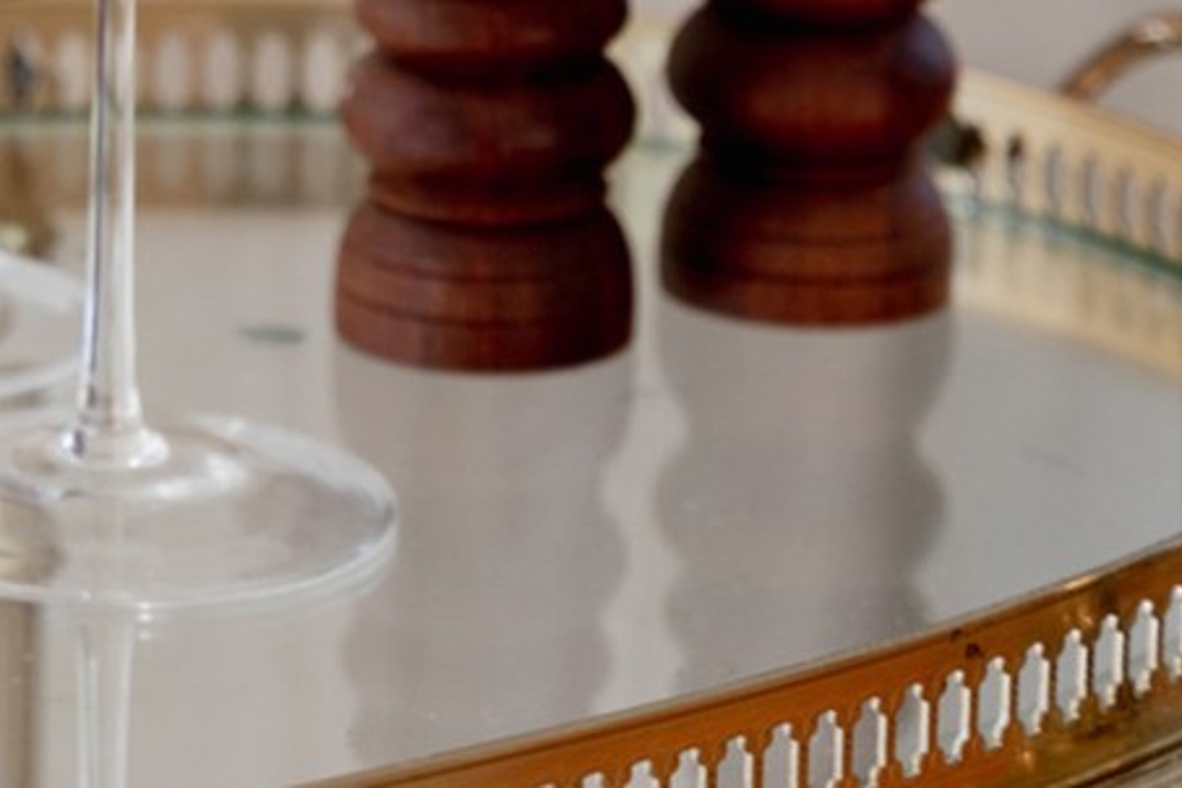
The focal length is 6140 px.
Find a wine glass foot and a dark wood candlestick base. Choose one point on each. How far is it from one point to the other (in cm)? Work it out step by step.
Wine glass foot: at (118, 512), depth: about 87.7 cm
Dark wood candlestick base: at (486, 290), depth: about 95.3 cm
Gap across the image: about 6.7 cm
Depth gap = 95.3 - 87.7 = 7.6 cm
Straight-line distance = sqrt(gap across the image^2 + depth gap^2) = sqrt(6.7^2 + 7.6^2) = 10.1 cm
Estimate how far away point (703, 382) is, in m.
0.956
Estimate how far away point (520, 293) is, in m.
0.952
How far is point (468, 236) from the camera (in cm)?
95.3
